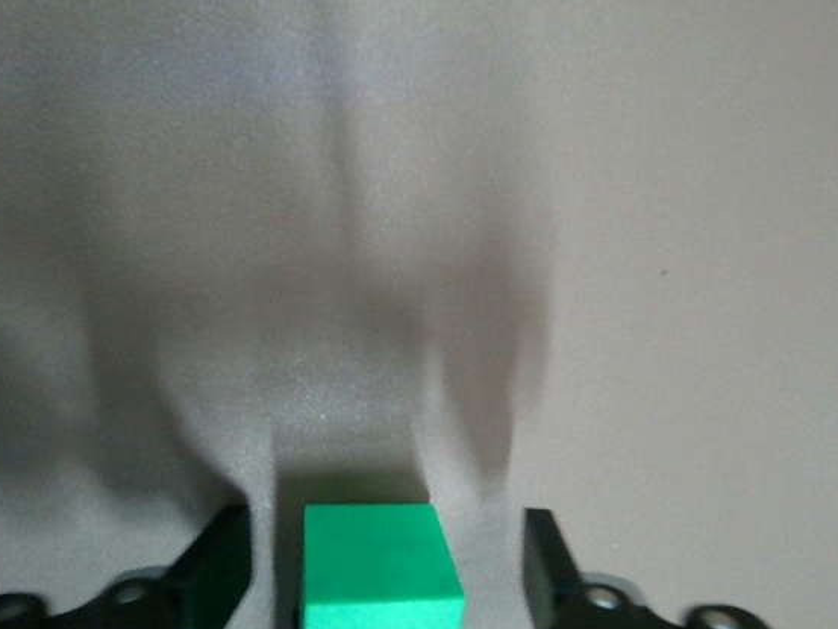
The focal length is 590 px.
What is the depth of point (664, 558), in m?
0.19
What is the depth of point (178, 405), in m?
0.14
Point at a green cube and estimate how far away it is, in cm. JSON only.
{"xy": [381, 600], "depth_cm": 12.7}
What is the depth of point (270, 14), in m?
0.11
